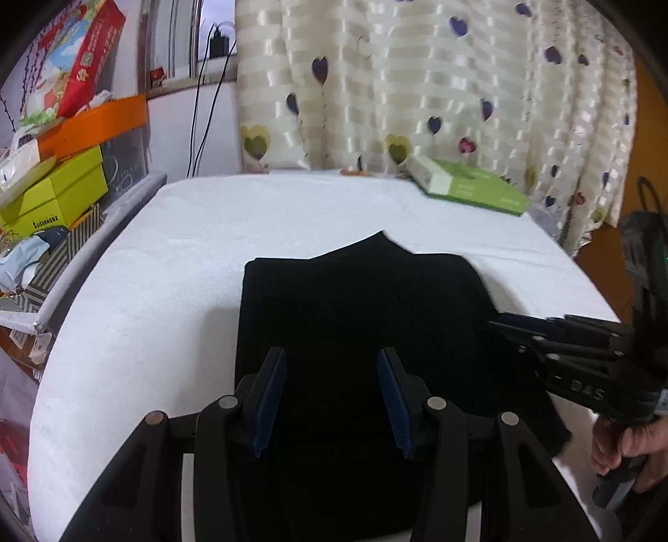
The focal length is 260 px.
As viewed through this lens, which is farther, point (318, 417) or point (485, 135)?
point (485, 135)

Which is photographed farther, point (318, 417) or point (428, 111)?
point (428, 111)

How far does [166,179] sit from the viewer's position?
51.7 cm

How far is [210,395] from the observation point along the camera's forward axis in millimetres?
140

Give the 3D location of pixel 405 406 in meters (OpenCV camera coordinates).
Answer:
(0.025, 0.039, 0.076)

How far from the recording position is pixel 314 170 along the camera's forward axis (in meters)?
0.464

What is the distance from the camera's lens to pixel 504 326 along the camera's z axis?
14.6 centimetres

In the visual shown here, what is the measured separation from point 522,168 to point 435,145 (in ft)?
1.071

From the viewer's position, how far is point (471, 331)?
0.177 metres

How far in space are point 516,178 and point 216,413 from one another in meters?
0.852

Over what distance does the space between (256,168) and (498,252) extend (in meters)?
0.444

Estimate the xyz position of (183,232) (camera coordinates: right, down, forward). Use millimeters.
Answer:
(-174, -65, 268)

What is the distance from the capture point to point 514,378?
0.484 feet

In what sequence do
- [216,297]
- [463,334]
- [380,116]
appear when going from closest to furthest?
[463,334], [216,297], [380,116]

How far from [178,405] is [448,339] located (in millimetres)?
191

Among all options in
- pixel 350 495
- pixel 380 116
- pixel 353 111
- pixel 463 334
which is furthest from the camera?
pixel 380 116

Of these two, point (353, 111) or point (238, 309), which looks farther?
point (353, 111)

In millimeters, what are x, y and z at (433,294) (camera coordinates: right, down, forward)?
(85, 6, 200)

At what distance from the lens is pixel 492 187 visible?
15.00 inches

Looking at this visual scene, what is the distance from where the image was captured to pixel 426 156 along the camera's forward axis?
20.15 inches

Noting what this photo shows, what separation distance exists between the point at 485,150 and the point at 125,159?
861 mm

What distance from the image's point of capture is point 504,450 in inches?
1.93

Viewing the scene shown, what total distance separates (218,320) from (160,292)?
0.236 feet
